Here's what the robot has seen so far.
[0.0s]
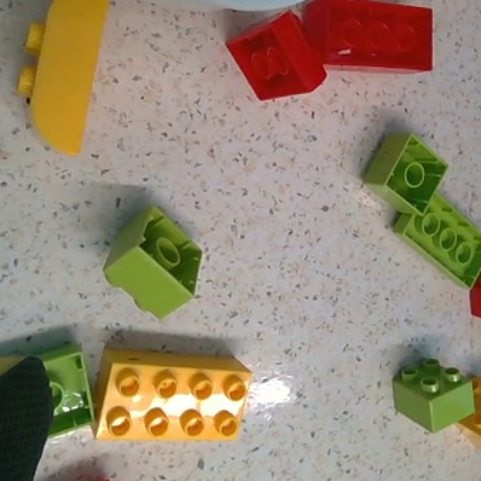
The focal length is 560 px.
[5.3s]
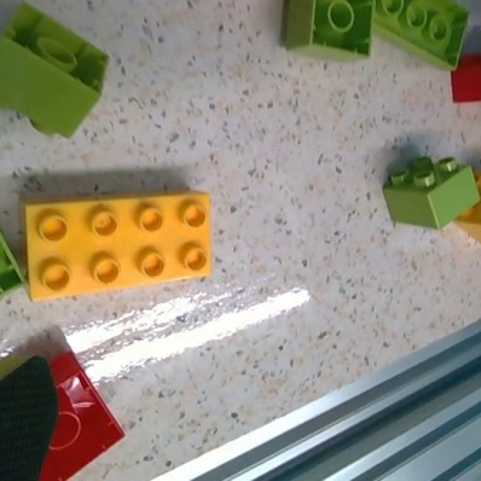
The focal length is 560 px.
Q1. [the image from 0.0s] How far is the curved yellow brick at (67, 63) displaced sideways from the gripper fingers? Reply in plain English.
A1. Approximately 82 millimeters left.

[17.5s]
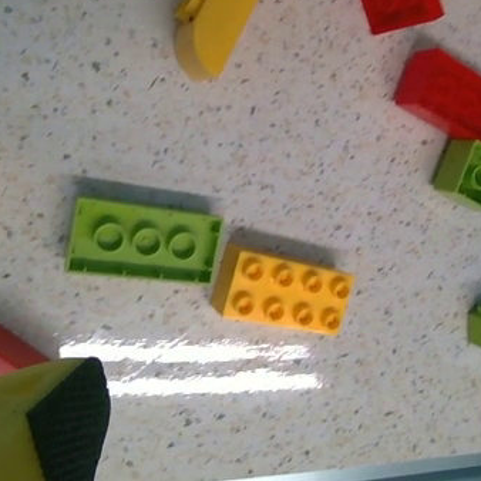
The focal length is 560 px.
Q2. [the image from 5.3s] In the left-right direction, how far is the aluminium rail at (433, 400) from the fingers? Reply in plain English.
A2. Best guess: 78 millimeters right.

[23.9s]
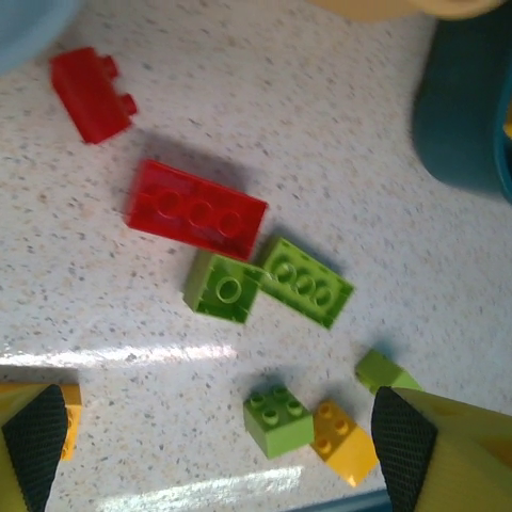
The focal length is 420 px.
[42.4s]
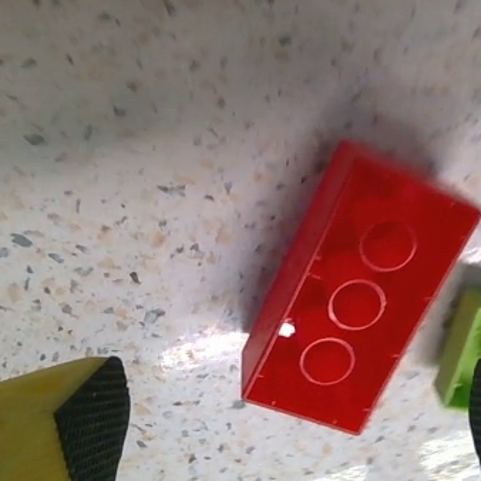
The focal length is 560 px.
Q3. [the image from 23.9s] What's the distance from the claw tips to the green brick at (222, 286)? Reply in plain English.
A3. Close to 121 millimeters.

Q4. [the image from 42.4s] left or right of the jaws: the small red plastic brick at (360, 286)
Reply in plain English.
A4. That's right.

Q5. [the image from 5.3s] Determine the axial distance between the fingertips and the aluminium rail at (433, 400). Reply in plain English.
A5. 162 millimeters.

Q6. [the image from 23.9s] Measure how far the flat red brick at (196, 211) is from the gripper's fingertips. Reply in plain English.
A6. Around 117 millimeters to the flat red brick at (196, 211).

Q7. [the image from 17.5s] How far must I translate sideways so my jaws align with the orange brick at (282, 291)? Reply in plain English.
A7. For the orange brick at (282, 291): 8 millimeters left.

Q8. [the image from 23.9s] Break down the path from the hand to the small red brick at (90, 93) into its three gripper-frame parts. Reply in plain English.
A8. Travel 47 millimeters left, 57 millimeters up and 90 millimeters forward.

